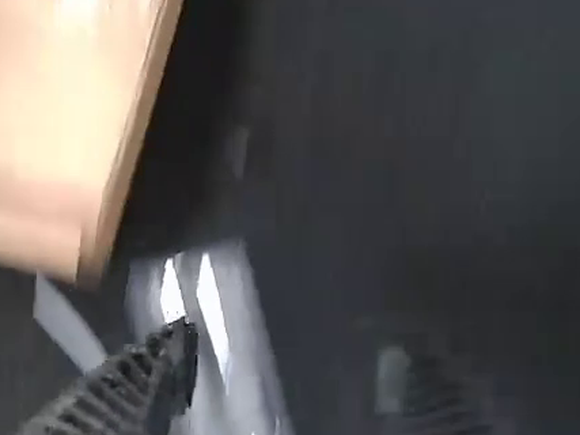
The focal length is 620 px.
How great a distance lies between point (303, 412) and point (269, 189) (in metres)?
0.087

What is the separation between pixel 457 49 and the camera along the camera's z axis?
24.6 centimetres

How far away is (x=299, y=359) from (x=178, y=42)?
0.128 meters

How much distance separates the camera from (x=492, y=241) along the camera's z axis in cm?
24.6

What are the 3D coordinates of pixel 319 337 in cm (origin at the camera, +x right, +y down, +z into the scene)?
(1.2, 4.6, 23.8)

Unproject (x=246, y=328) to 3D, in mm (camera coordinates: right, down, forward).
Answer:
(-17, 42, 233)

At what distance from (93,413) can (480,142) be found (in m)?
0.191

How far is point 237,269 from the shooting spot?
9.18 inches

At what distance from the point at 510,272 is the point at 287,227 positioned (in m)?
0.088

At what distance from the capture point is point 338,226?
0.785ft

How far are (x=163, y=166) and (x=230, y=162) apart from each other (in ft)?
0.083

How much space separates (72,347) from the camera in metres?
0.227

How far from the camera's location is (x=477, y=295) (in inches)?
9.65

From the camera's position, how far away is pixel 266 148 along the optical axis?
236 millimetres

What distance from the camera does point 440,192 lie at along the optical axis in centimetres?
24.4

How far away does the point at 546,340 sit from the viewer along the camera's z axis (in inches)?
9.73

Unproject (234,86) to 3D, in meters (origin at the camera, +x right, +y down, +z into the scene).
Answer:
(-0.021, -0.050, 0.234)

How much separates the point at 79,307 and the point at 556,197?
18.8 cm
